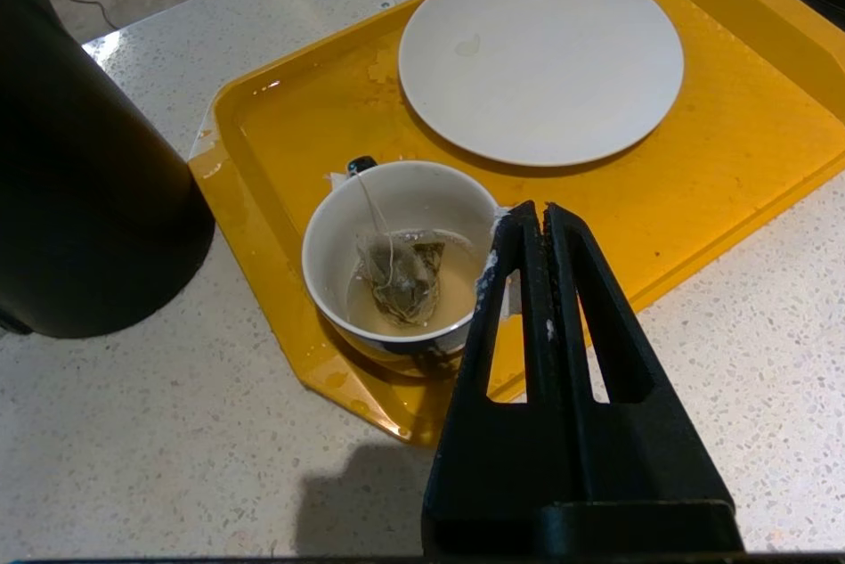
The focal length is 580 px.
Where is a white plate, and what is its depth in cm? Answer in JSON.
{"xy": [543, 54], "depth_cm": 42.2}
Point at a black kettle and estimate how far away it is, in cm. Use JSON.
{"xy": [64, 219], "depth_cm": 26.5}
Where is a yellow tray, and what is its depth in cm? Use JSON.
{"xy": [768, 124], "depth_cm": 40.5}
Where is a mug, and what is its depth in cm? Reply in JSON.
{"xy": [428, 197], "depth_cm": 28.3}
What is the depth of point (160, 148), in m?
0.321
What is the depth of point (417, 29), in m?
0.423
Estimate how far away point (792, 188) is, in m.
0.376
